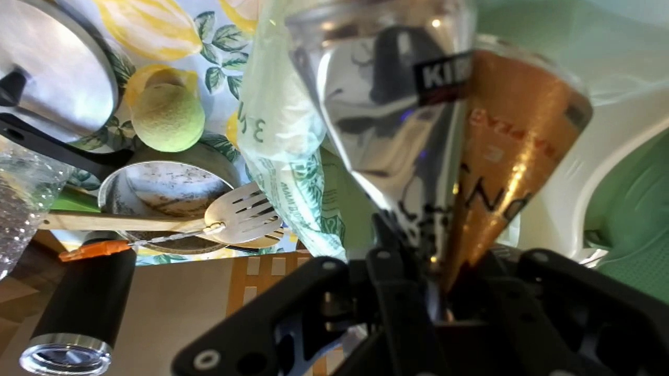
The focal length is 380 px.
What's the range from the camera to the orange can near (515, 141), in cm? 12 cm
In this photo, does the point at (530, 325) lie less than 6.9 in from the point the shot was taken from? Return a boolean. true
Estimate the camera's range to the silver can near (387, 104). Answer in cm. 12 cm
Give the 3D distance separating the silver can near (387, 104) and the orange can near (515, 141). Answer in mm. 40 mm
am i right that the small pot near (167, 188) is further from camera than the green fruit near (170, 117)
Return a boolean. true
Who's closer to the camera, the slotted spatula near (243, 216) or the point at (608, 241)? the point at (608, 241)
